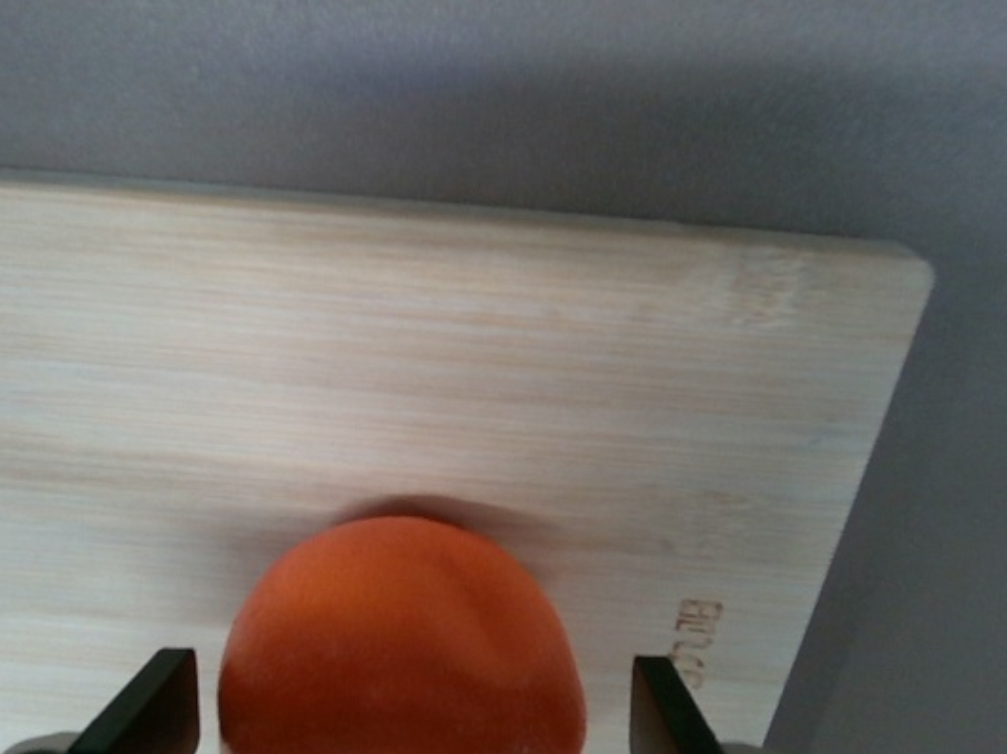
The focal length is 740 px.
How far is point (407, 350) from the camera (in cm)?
15.0
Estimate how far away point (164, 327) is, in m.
0.150
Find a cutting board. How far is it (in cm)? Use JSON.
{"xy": [120, 394], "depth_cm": 15.7}
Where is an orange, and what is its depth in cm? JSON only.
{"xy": [403, 713], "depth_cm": 12.5}
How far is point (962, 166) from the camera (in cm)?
14.3
